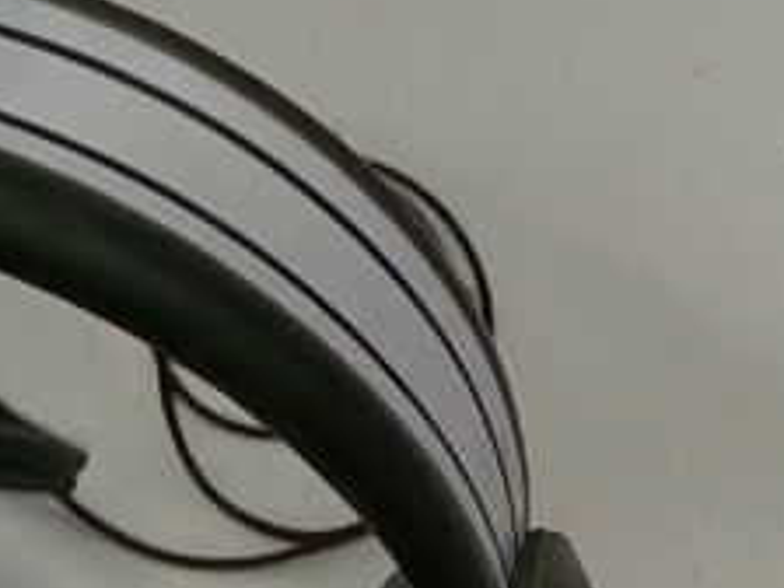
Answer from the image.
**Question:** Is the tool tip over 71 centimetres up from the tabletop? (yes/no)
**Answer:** No.

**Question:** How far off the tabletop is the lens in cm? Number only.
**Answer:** 49.3

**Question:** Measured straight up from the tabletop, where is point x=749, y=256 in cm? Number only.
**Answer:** 0.0

